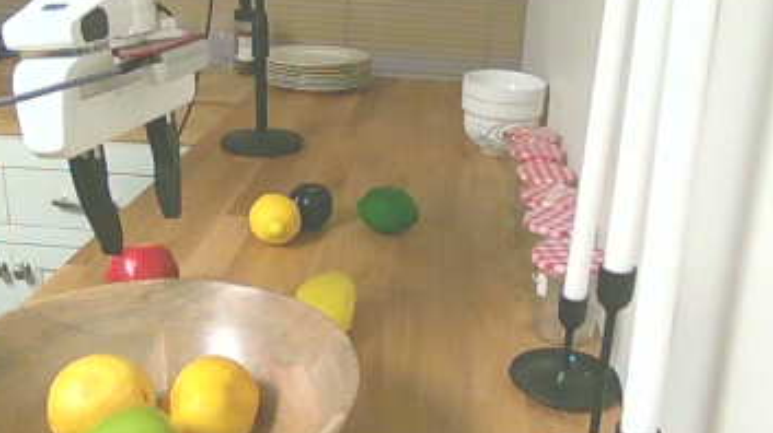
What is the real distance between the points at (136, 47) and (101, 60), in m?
0.037
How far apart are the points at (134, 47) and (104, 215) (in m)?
0.140
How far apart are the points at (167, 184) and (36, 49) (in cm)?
19.2
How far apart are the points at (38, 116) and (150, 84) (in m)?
0.122
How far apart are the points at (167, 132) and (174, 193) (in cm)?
5.7
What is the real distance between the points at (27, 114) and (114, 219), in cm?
11.5
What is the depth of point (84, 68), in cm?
65.2
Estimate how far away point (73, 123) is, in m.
0.641
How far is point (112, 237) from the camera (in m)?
0.707
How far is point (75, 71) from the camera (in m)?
0.641
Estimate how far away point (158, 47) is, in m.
0.746
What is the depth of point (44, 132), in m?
0.631
